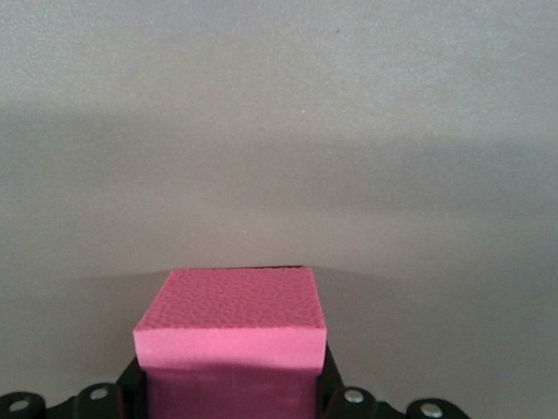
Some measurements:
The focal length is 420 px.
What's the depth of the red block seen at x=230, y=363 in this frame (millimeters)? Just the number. 125
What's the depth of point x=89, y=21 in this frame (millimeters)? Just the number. 145
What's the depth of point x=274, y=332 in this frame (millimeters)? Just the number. 124
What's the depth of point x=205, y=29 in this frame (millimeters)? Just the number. 150
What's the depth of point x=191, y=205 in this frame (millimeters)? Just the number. 166
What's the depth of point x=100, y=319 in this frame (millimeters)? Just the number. 174
